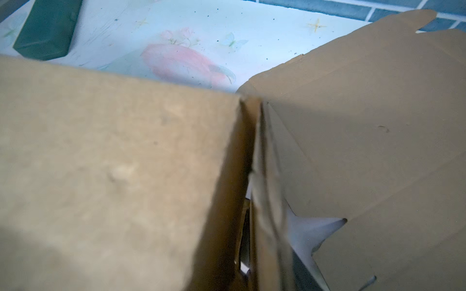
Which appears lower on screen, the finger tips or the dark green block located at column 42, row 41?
the finger tips

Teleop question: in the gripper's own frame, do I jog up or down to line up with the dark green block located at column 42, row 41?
up

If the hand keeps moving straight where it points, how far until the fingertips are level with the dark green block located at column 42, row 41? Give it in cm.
27.2 centimetres

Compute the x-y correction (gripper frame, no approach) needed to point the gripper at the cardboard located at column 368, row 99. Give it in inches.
right by 7.0 inches; up by 1.9 inches

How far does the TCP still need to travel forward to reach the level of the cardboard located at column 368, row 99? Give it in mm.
163 millimetres

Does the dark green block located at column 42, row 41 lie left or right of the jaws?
left

